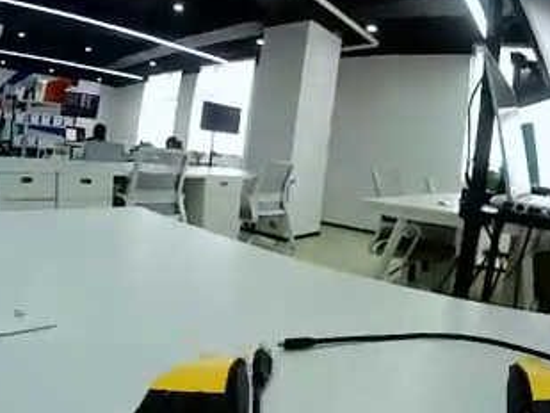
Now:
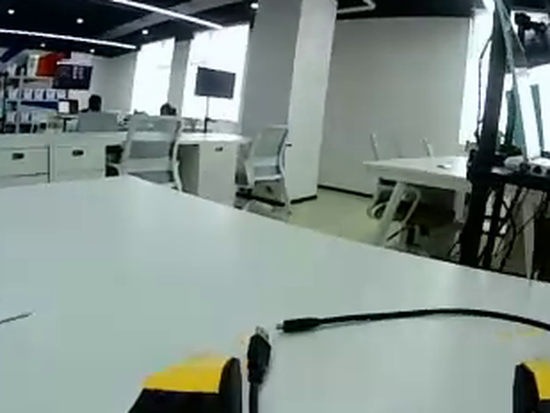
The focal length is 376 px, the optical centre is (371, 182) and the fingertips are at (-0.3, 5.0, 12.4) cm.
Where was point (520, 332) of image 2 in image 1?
[503, 354]
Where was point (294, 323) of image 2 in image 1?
[295, 341]
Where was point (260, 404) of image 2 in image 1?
[264, 409]
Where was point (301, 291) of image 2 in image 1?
[302, 313]
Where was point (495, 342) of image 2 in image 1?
[481, 363]
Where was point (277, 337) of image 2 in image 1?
[279, 354]
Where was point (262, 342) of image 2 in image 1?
[265, 355]
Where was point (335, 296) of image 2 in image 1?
[334, 319]
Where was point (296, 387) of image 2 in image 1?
[299, 401]
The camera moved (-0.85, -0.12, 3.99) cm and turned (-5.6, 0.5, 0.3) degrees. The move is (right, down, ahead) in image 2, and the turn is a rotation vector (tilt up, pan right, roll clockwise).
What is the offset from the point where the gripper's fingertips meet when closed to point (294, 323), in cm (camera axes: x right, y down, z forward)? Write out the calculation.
In image 1: (295, 341)
Lens distortion: too large to triangulate
Depth ~ 28.3 cm
Right of the camera ~ -6.2 cm
Down from the camera ~ 11.3 cm
Offset = (right, down, depth) - fingertips = (-6.2, 11.3, 28.3) - (-0.3, 5.0, 12.4) = (-5.9, 6.3, 15.9) cm
Would closing now pinch that exact spot? no
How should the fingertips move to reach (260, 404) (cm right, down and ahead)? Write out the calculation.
In image 1: (264, 409)
Lens distortion: too large to triangulate
Depth ~ 19.3 cm
Right of the camera ~ -6.8 cm
Down from the camera ~ 13.5 cm
Offset = (right, down, depth) - fingertips = (-6.8, 13.5, 19.3) - (-0.3, 5.0, 12.4) = (-6.5, 8.5, 6.9) cm
Would closing now pinch that exact spot? no
